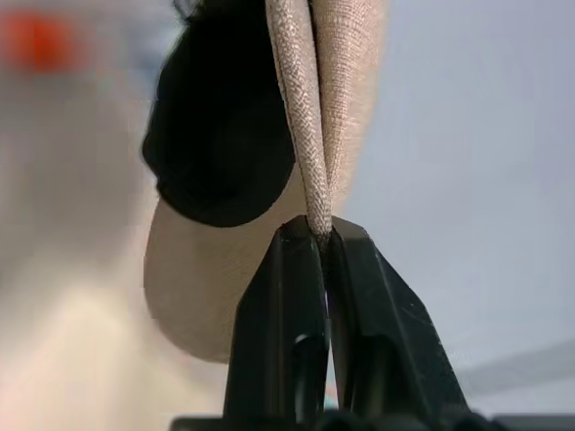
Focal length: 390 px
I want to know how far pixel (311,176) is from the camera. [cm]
8
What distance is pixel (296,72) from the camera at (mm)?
81
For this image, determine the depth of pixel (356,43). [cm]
10
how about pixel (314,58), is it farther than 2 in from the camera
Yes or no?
yes
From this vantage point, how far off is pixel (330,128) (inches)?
4
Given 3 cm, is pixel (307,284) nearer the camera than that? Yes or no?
no
